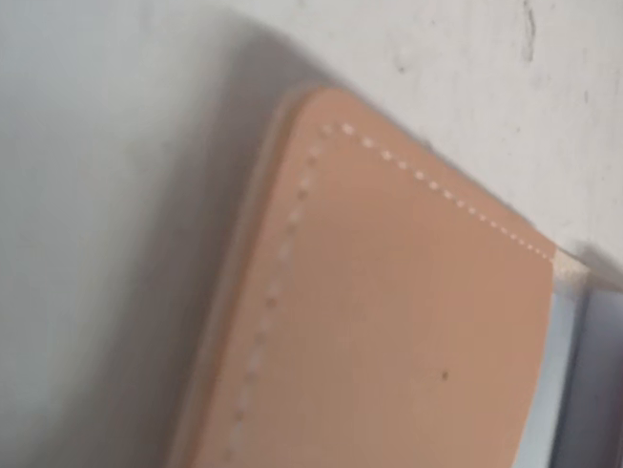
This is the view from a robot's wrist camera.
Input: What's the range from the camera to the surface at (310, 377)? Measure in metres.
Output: 0.065 metres.
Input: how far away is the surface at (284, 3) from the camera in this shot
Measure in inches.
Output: 2.5 inches.
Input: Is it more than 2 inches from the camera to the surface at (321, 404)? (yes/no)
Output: Yes.
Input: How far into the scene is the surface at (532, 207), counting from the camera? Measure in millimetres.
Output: 99 millimetres.
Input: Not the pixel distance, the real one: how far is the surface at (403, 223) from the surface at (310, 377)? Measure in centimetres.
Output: 1.8 centimetres.
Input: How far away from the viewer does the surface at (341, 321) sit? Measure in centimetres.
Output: 6.7 centimetres.
